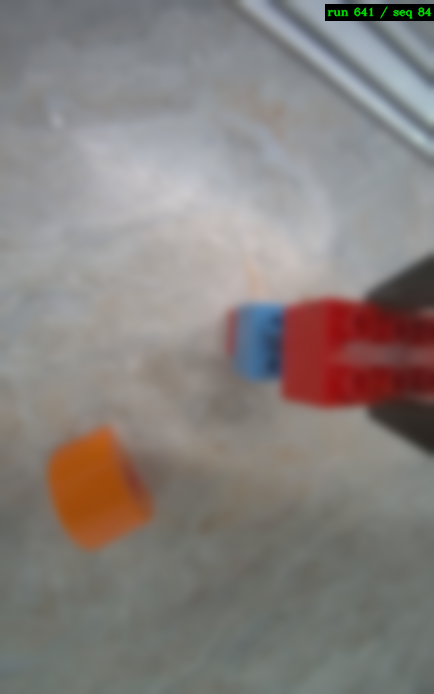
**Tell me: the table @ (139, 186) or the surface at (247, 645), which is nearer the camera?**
table @ (139, 186)

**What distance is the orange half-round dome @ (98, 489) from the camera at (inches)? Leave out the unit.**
5.3

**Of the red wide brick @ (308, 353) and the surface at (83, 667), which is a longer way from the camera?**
surface at (83, 667)

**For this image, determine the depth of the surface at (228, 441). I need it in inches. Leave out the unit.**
7.4

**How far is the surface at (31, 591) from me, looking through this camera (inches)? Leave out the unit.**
6.4

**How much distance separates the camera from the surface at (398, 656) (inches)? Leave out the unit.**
10.8

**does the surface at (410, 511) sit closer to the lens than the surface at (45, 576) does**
No

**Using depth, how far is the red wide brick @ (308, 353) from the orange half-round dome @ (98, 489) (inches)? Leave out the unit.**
4.8

